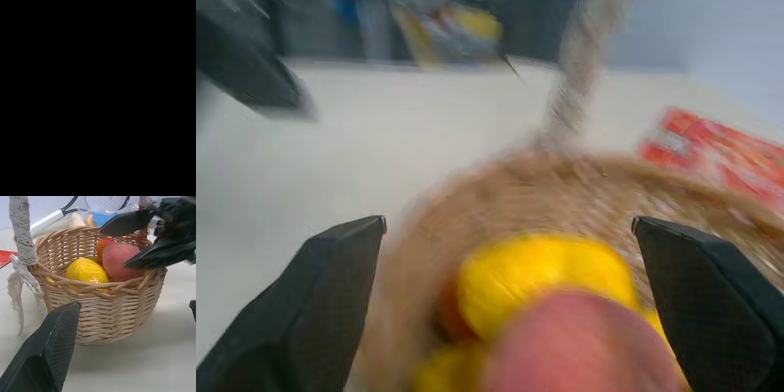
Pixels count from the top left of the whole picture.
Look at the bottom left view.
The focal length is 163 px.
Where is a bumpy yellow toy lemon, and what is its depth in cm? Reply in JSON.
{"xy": [86, 272], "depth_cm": 21.6}
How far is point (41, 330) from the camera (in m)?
0.07
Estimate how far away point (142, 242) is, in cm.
29.2
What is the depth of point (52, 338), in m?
0.06
